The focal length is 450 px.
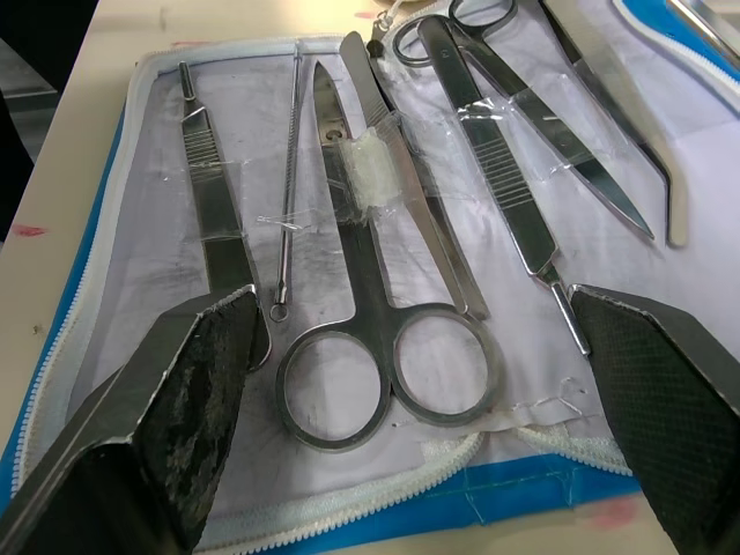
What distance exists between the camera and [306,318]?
104mm

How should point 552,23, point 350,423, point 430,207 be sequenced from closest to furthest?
point 350,423 → point 430,207 → point 552,23

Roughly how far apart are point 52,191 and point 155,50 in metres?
0.080

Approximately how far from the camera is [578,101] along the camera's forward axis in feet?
0.443

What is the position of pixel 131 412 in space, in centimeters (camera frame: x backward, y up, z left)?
(-5.5, -1.7, 2.9)

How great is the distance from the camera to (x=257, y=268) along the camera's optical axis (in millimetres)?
108

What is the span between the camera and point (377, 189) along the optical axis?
0.395 ft

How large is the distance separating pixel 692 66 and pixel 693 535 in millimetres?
131

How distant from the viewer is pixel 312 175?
125 mm

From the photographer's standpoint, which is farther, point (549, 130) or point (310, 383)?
point (549, 130)

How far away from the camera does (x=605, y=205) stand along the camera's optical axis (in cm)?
11.4

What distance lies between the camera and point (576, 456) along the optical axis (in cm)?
8.4

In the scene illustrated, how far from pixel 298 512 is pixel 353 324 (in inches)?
1.52

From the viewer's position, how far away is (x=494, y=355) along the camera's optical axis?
95mm

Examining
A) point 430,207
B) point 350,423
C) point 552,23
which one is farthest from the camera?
point 552,23

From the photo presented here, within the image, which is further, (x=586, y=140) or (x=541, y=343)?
(x=586, y=140)

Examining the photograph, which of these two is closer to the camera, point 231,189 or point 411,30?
point 231,189

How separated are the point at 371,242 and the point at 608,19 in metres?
0.123

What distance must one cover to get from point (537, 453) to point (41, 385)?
9.4 centimetres

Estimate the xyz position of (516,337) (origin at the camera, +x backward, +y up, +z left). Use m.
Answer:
(-0.097, -0.014, -0.031)

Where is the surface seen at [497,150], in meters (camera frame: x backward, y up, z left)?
(-0.124, 0.033, -0.035)

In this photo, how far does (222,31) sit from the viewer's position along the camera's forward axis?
0.180m
